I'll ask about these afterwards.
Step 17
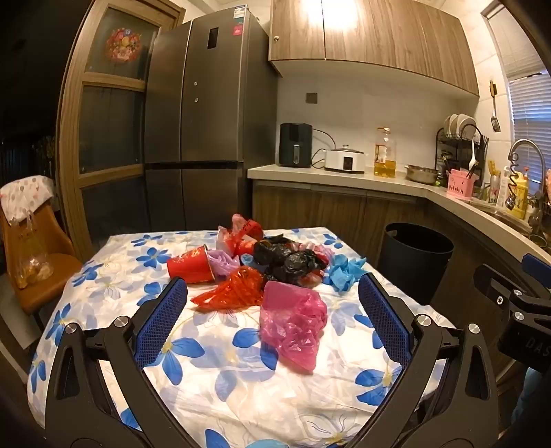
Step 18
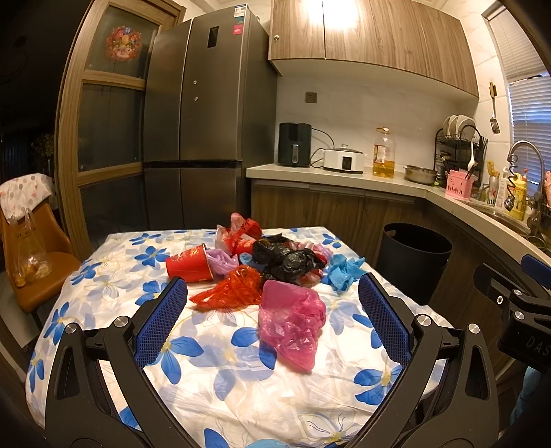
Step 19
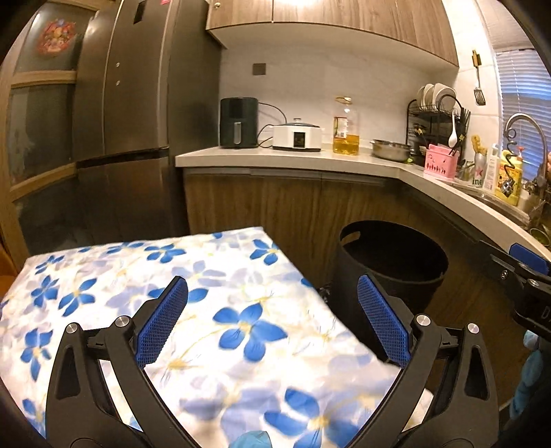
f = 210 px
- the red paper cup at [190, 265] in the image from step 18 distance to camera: 356 millimetres
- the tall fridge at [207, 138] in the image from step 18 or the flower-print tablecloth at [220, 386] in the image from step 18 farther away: The tall fridge
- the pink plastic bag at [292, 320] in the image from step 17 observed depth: 249 millimetres
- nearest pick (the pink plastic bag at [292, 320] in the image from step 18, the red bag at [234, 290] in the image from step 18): The pink plastic bag
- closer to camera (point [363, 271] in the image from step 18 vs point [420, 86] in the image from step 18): Point [363, 271] in the image from step 18
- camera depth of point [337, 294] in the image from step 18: 371 millimetres
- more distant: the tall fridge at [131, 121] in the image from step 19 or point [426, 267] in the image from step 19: The tall fridge at [131, 121] in the image from step 19
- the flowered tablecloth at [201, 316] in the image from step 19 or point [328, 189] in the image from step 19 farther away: Point [328, 189] in the image from step 19
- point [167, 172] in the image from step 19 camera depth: 801 millimetres
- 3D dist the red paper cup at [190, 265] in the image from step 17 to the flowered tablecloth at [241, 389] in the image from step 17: 237 millimetres
